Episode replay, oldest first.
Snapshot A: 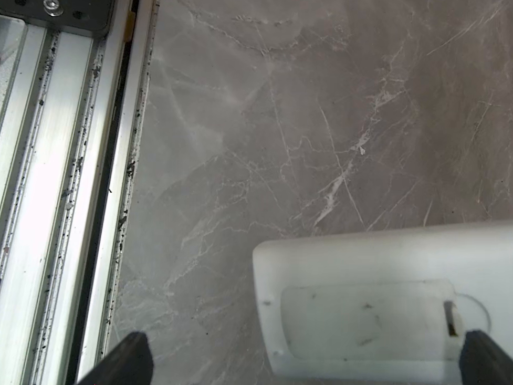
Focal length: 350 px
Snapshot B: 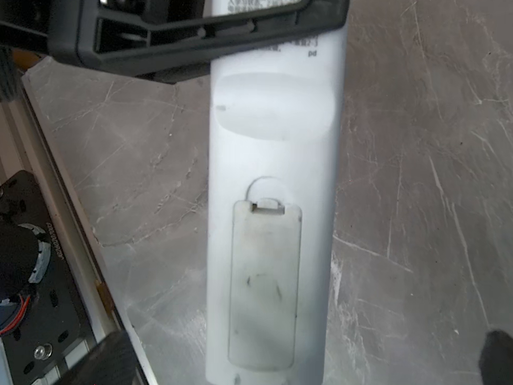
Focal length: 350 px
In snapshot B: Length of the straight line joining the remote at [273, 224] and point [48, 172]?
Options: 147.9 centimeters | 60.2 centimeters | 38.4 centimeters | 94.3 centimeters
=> 38.4 centimeters
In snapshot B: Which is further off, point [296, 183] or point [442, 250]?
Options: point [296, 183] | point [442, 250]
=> point [442, 250]
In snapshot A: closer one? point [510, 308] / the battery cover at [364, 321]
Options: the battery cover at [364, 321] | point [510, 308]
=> point [510, 308]
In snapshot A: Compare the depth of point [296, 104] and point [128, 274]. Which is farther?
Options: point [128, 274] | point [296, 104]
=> point [296, 104]
